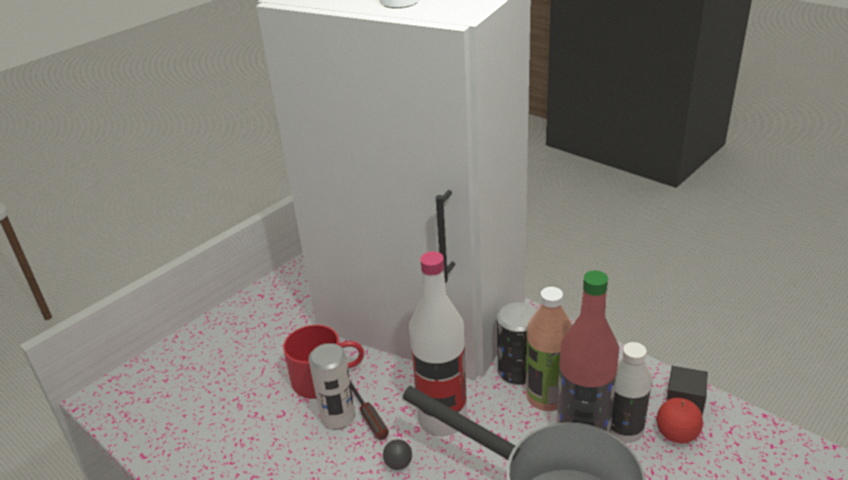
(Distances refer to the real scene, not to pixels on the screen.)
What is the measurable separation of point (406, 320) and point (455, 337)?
196mm

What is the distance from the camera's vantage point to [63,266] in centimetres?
297.0

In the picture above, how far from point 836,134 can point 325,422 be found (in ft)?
10.34

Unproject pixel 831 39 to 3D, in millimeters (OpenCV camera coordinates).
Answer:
(2330, -1147, 4359)

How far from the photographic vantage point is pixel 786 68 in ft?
13.36

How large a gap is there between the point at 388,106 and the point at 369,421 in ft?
1.54

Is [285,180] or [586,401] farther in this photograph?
[285,180]

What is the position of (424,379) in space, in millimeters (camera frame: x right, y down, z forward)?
(1, 197, 1074)

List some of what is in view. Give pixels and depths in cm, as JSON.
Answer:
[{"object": "block", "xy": [688, 385], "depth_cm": 111.6}, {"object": "can", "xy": [332, 386], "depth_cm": 109.9}]

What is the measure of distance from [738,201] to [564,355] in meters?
2.34

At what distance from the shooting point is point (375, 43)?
3.143 ft

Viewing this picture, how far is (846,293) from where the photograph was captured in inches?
100.74

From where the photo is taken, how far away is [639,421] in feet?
3.54

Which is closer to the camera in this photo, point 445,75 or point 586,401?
point 445,75

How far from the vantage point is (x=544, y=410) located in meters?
1.16

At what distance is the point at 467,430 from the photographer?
1008 millimetres

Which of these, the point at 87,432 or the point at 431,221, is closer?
the point at 431,221

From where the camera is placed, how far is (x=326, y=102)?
104.8cm
